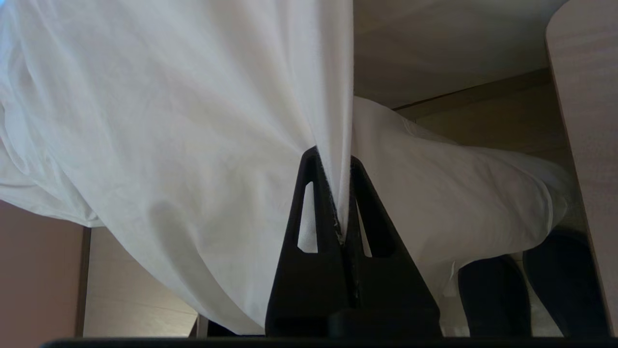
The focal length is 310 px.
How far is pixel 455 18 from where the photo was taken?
29.0cm
